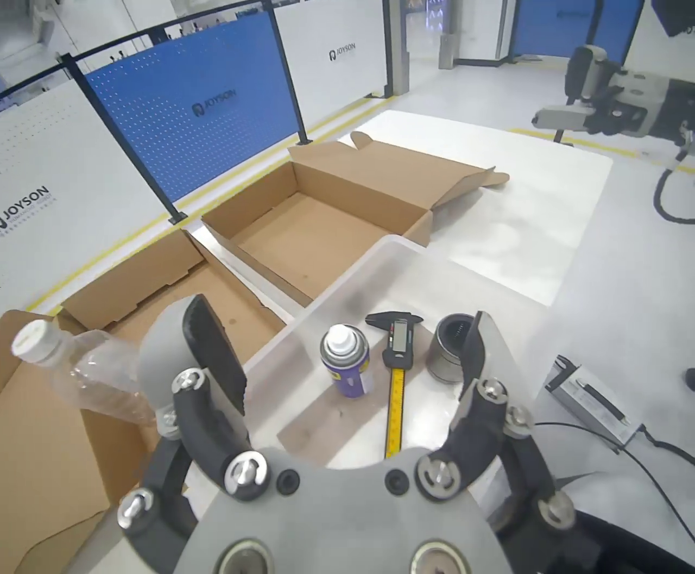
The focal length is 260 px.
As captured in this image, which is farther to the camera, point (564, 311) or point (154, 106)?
point (154, 106)

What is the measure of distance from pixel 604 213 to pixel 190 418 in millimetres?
2000

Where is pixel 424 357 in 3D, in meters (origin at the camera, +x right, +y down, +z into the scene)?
(0.098, 0.071, 0.310)

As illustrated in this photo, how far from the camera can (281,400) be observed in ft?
0.983

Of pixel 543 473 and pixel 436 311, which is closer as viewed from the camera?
pixel 543 473

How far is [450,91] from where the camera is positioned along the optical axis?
283.8 cm

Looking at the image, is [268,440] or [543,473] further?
[268,440]

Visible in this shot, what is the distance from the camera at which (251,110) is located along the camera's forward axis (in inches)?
85.18

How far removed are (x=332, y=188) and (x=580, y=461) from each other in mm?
1087

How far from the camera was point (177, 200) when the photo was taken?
2.117m

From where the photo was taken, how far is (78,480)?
218mm

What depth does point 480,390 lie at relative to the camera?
0.082 meters

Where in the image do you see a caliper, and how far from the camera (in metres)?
(395, 375), 0.291 metres

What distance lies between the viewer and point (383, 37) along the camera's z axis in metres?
2.642

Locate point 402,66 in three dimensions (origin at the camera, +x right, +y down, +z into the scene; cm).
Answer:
(67.5, -260.9, 279.5)

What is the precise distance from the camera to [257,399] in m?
0.264

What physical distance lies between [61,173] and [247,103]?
56.79 inches

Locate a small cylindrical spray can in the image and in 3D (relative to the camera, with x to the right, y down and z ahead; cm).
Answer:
(346,361), at (0.4, 5.3, 21.7)

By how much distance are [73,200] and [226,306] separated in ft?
7.033

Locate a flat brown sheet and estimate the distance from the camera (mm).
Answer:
(325, 429), 278 mm
